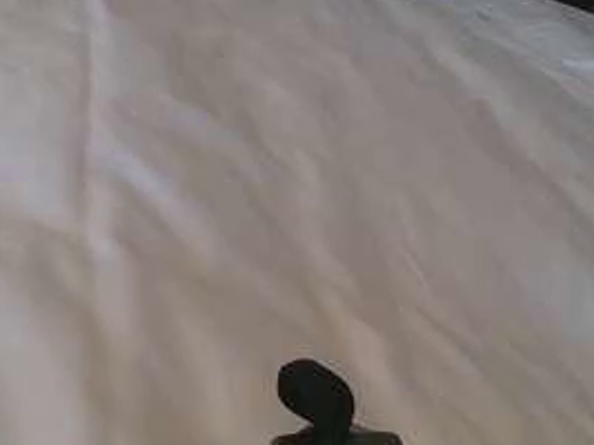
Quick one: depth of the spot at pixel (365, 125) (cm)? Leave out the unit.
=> 57.1
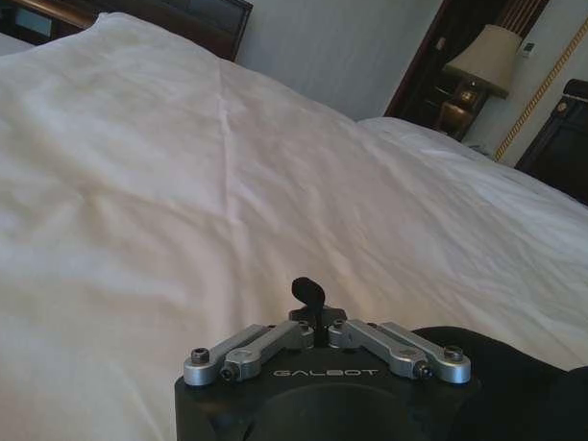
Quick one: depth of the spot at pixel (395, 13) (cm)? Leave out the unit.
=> 331.7
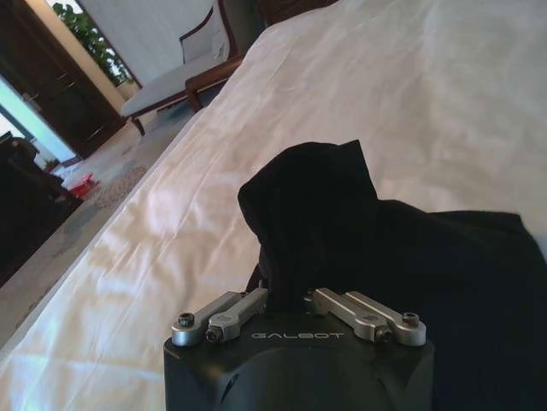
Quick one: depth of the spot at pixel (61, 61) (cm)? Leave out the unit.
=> 422.8
